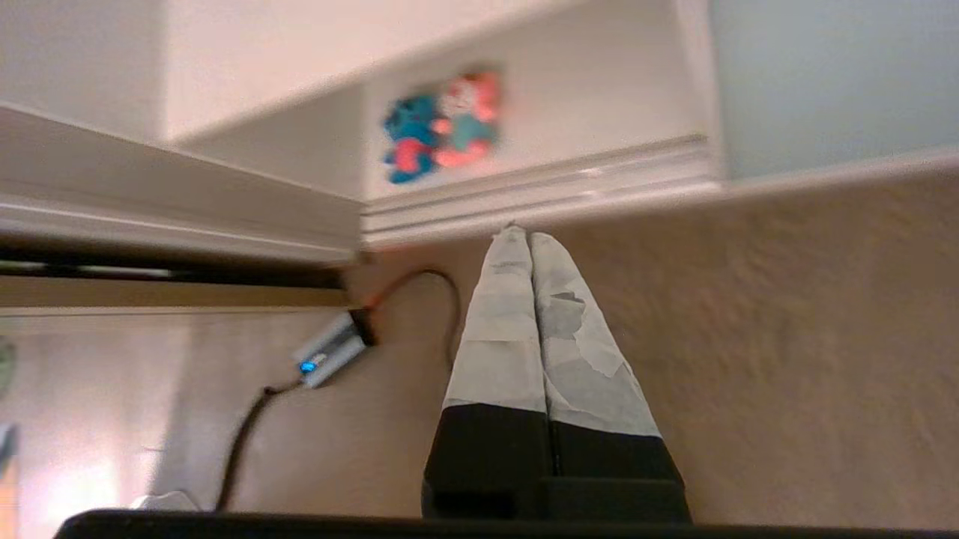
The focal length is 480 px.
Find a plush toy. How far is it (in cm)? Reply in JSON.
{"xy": [410, 117], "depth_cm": 99.6}
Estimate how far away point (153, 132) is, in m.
0.72
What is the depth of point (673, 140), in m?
0.85
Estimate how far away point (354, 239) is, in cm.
113.5
